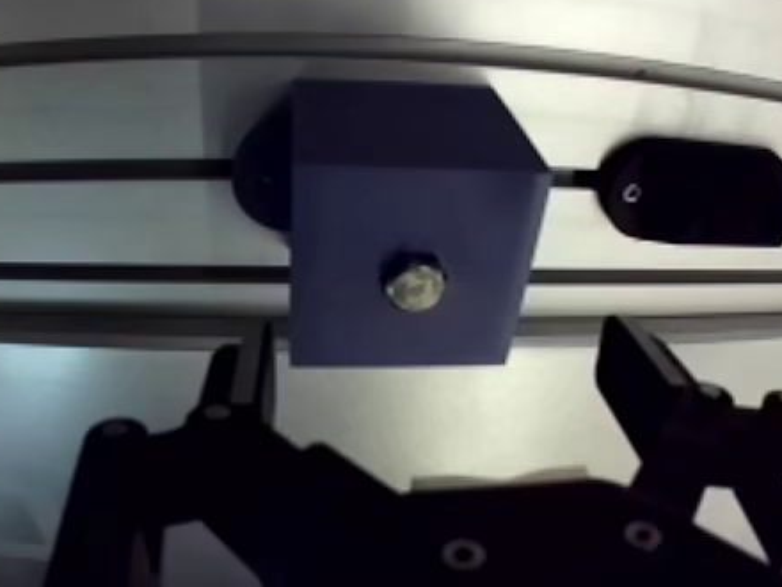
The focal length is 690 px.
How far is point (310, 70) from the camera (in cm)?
23.9
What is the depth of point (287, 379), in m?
0.314
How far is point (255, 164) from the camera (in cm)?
24.9
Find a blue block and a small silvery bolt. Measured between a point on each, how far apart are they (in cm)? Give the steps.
Blue block: pixel (422, 178), depth ≈ 18.8 cm
Small silvery bolt: pixel (413, 280), depth ≈ 20.2 cm
Difference across the image ≈ 2.9 cm
Depth difference = 20.2 - 18.8 = 1.4 cm
Distance = √(difference across the image² + depth difference²) = √(2.9² + 1.4²) = 3.2 cm
